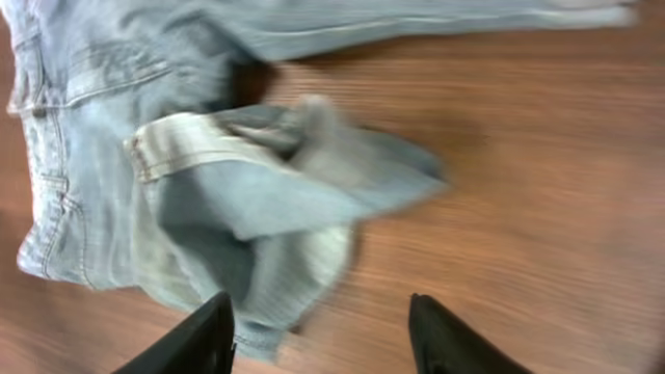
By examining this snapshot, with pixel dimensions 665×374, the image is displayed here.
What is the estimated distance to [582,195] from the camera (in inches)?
7.14

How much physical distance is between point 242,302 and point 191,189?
0.084 metres

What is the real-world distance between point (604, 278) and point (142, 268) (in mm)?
313

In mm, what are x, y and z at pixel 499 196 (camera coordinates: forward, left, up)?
(196, -99, -7)

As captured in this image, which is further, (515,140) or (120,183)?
(120,183)

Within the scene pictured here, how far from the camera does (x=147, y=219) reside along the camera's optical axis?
10.42 inches

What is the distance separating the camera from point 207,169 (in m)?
0.213

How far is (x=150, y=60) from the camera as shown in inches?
10.39

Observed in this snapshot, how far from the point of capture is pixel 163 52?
0.847 feet

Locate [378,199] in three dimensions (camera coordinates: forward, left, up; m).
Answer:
(0.202, -0.029, -0.009)

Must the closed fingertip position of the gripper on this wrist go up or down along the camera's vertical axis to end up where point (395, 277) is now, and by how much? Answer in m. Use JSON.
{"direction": "down", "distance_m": 0.026}

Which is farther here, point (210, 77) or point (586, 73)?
point (210, 77)

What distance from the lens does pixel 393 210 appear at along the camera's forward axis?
21.9 cm

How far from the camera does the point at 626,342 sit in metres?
0.180

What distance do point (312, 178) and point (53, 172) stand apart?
0.966 ft

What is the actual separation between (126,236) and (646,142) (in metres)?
0.363

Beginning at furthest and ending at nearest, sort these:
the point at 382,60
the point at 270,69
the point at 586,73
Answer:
the point at 270,69
the point at 382,60
the point at 586,73

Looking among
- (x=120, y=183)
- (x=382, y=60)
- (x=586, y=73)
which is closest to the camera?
(x=586, y=73)

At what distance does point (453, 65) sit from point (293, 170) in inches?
4.46

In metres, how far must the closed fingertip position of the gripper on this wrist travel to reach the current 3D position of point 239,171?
0.132

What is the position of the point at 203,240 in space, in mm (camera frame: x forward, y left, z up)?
(231, 87, -38)

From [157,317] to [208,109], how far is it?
199mm

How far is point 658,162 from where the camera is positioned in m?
0.169

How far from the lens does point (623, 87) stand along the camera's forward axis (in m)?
0.171

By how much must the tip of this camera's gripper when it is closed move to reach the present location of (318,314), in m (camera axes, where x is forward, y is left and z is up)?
(0.152, 0.008, -0.059)

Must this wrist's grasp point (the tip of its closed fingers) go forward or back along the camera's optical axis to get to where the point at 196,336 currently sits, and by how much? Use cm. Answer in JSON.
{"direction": "back", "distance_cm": 2.8}
